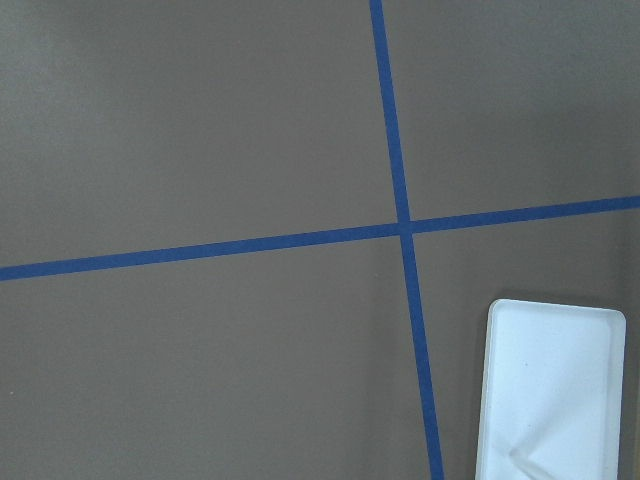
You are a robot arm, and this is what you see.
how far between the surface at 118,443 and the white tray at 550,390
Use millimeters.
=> Approx. 331mm
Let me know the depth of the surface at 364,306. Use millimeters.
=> Approx. 362mm
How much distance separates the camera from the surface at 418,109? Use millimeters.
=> Approx. 376mm
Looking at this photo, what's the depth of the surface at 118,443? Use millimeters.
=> Approx. 346mm
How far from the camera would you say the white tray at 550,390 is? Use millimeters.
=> Approx. 360mm
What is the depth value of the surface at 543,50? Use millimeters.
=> Approx. 384mm
